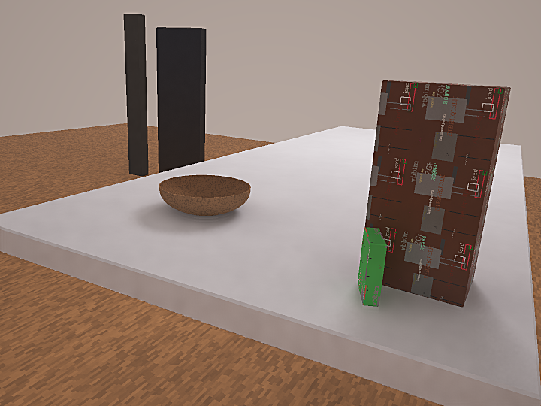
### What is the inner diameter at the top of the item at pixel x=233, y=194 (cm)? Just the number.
11.1

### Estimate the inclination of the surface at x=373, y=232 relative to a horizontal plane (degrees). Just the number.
0

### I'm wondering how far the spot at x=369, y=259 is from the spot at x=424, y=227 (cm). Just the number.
5.7

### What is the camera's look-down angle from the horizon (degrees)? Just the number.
16

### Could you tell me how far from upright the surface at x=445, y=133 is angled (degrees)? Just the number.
0

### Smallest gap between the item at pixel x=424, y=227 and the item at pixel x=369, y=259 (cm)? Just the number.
0.5

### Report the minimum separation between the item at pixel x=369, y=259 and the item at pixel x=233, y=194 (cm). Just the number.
19.3

